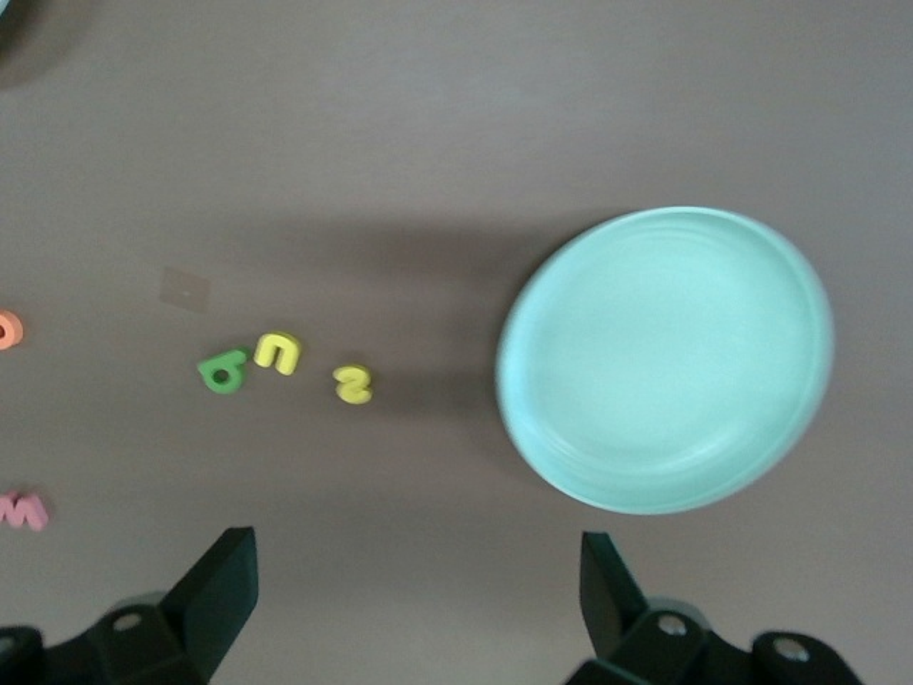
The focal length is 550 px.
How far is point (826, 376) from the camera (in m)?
0.362
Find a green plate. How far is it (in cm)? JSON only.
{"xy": [666, 358], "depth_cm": 35.3}
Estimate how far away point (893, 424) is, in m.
0.374
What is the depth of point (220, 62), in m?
0.300
